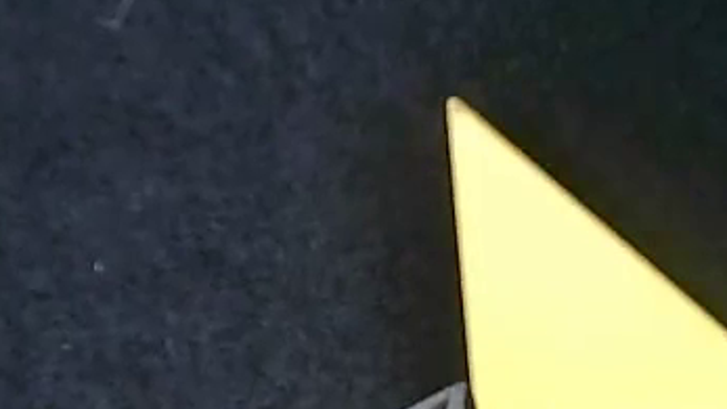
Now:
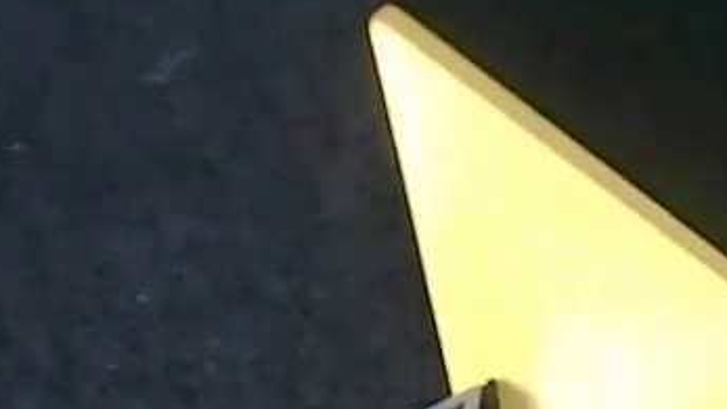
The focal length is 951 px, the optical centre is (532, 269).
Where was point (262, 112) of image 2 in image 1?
[220, 57]
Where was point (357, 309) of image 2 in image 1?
[323, 274]
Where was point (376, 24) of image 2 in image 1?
moved
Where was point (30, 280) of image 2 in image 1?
out of view
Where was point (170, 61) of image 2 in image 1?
[124, 6]
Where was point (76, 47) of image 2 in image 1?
out of view
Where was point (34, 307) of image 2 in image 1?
out of view
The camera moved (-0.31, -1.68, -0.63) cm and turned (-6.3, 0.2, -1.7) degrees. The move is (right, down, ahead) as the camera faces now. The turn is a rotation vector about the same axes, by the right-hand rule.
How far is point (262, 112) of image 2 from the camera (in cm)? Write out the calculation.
Match in image 1: (220, 57)
Lens distortion: small
Corrected for the turn = (220, 57) rotated by (6.3, -0.2, 1.7) degrees = (214, -66)
Disparity in y = -66 - 112 = -178 px
Pixels from centre = -66 - 269 = -335 px
Depth = (focal length · move down - pixels from centre · move ahead) / disparity = (951 · (-1.68) - (-335) · (-0.63)) / (-178) = (-1597.68 - 211.05) / (-178) = -1808.73 / (-178) = 10.2 cm
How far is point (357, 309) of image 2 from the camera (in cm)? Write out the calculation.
Match in image 1: (323, 274)
Lens distortion: small
Corrected for the turn = (323, 274) rotated by (6.3, -0.2, 1.7) degrees = (320, 163)
Disparity in y = 163 - 309 = -146 px
Pixels from centre = 163 - 269 = -106 px
Depth = (focal length · move down - pixels from centre · move ahead) / disparity = (951 · (-1.68) - (-106) · (-0.63)) / (-146) = (-1597.68 - 66.78) / (-146) = -1664.46 / (-146) = 11.4 cm
